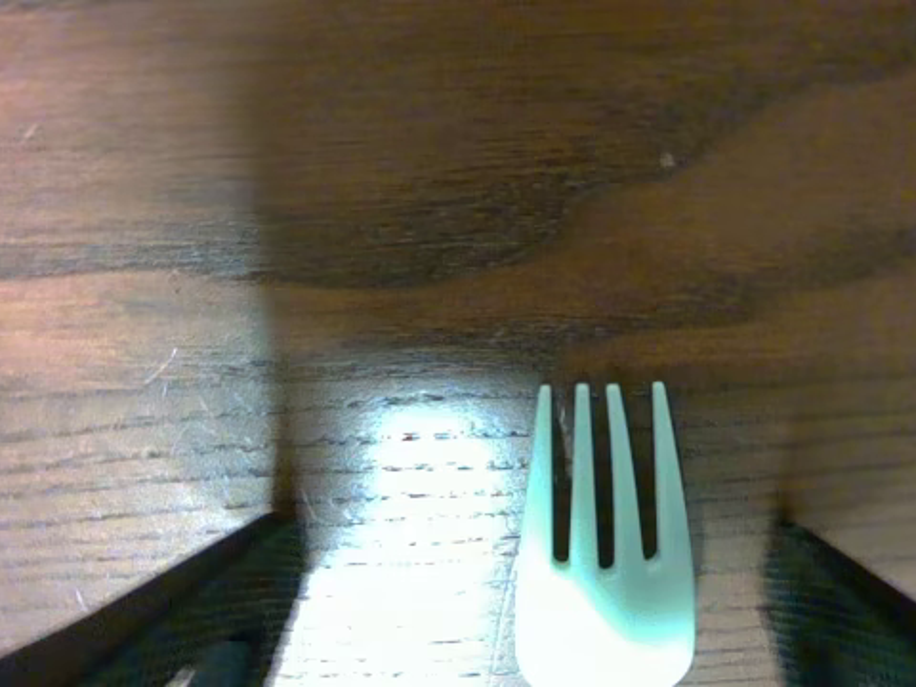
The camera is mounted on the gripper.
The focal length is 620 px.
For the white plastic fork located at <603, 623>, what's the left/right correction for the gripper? right 1.1 centimetres
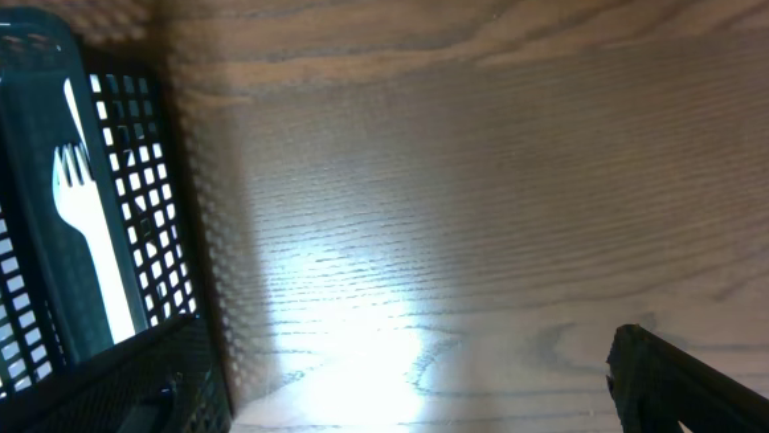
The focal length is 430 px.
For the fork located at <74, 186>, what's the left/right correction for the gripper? left 20.3 centimetres
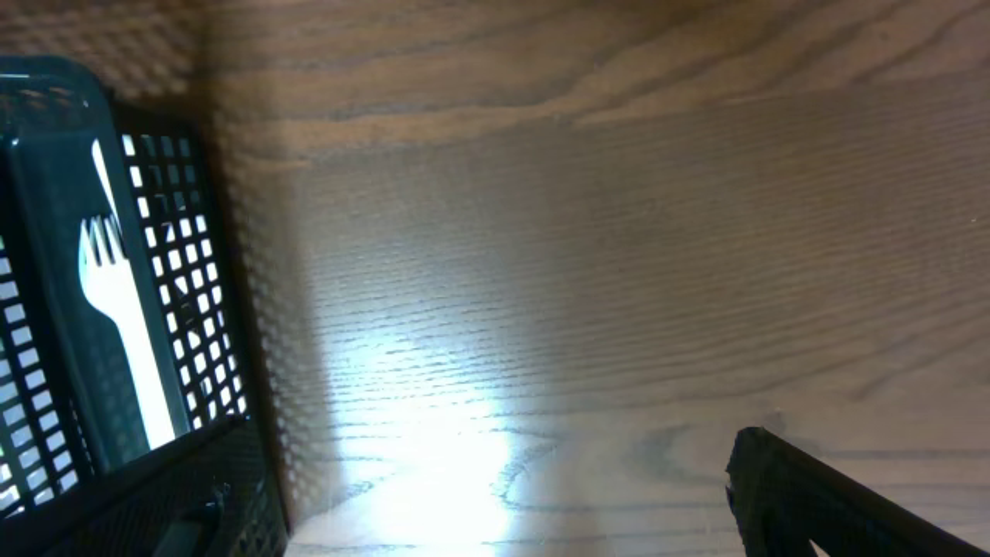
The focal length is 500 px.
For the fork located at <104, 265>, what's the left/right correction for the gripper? left 20.3 centimetres
